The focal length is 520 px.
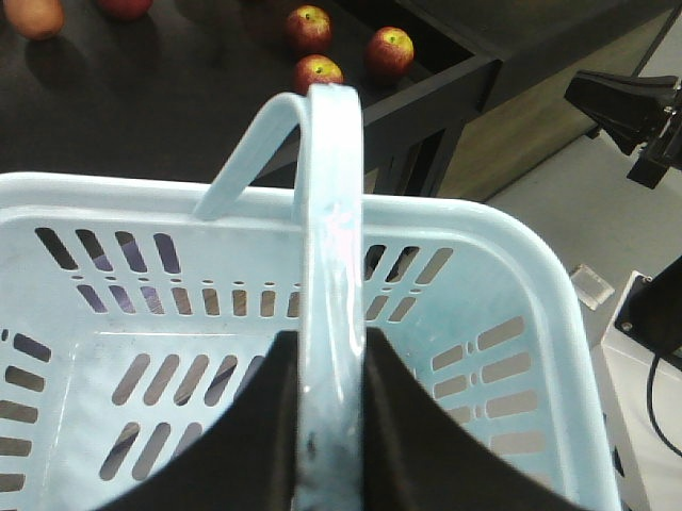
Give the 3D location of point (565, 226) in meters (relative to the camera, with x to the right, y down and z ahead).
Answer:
(0.654, -0.021, 1.440)

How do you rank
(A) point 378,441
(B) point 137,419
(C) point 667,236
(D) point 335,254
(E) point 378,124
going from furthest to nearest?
(C) point 667,236
(E) point 378,124
(B) point 137,419
(D) point 335,254
(A) point 378,441

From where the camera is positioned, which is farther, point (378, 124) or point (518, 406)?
point (378, 124)

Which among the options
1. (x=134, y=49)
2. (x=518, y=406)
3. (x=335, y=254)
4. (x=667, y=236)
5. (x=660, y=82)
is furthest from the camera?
(x=667, y=236)

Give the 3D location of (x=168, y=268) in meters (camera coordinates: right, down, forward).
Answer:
(-0.085, 0.019, 0.288)

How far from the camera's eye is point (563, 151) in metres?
1.638

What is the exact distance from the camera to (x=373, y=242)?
248 mm

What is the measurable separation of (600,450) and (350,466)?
13.8cm

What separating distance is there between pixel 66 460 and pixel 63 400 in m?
0.033

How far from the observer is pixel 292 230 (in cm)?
24.4

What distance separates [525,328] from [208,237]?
5.89 inches

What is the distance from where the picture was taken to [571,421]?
8.01 inches

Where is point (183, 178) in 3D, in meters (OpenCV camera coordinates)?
(-0.178, -0.070, 0.667)

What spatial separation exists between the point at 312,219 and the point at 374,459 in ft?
0.167

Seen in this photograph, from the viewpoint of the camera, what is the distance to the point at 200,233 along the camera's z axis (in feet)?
0.794

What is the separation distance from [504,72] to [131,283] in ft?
2.403

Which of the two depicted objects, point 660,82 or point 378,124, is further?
point 378,124

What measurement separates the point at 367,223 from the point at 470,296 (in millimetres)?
74

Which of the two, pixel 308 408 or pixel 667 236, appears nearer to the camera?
pixel 308 408

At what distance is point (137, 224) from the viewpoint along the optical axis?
232 millimetres

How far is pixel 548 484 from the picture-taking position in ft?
0.678

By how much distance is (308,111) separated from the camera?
13.6 centimetres

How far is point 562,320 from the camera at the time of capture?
0.217 m
